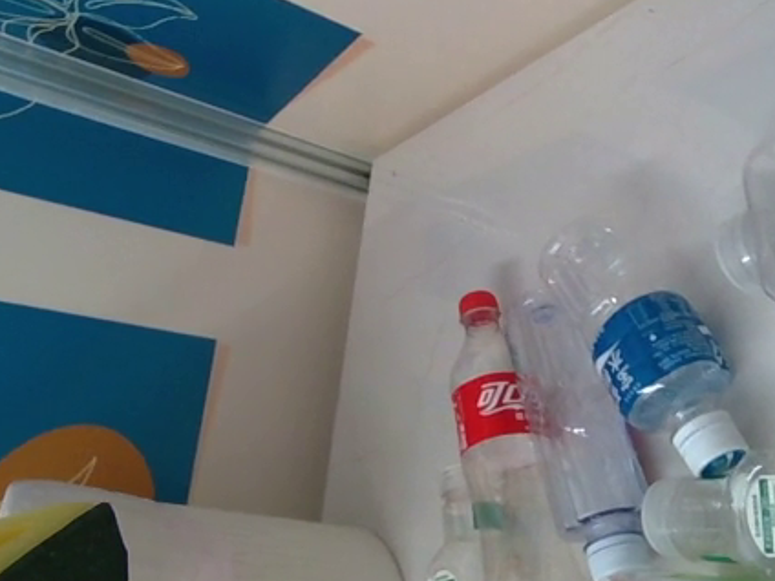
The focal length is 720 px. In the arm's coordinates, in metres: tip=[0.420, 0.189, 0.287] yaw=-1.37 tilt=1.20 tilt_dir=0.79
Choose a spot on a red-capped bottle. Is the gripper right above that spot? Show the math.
Red-capped bottle: pixel (494, 413)
Going straight down, the gripper lands: right of the picture
Offset right in the picture ≈ -0.284 m
Offset up in the picture ≈ 0.107 m
Picture right, in the arm's axes = (cos(yaw), sin(yaw)) = (cos(-1.37), sin(-1.37)) = (0.199, -0.980)
Picture up, in the arm's axes = (-sin(yaw), cos(yaw)) = (0.980, 0.199)
Move = offset right * picture right + offset up * picture up = -0.284 * (0.199, -0.980) + 0.107 * (0.980, 0.199) = (0.048, 0.300) m
Target = tip + move = (0.420, 0.189) + (0.048, 0.300) = (0.468, 0.489) m
Distance to move = sqrt(0.048^2 + 0.300^2) = 0.304 m
Lined up (within 0.02 m)? 0.304 >= 0.02, so no
